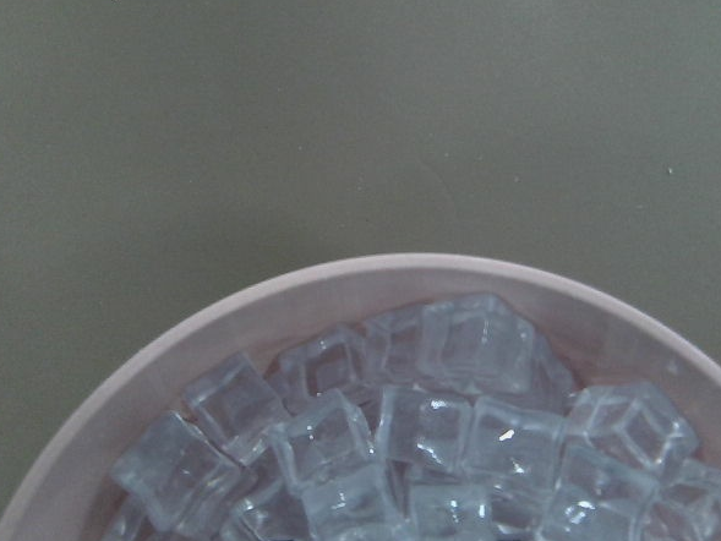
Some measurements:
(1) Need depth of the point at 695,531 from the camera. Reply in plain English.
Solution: Along the camera's viewing axis, the point at 695,531 is 144mm out.
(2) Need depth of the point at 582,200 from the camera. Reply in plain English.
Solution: Along the camera's viewing axis, the point at 582,200 is 233mm out.
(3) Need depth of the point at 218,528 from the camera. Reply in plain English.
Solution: Along the camera's viewing axis, the point at 218,528 is 156mm out.
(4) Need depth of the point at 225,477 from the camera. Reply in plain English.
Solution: Along the camera's viewing axis, the point at 225,477 is 156mm out.
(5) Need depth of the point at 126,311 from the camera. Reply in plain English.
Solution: Along the camera's viewing axis, the point at 126,311 is 224mm out.
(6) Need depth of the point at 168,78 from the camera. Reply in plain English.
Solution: Along the camera's viewing axis, the point at 168,78 is 236mm out.
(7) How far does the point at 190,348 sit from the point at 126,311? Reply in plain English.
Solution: A string stretched from the point at 126,311 to the point at 190,348 would measure 103mm.
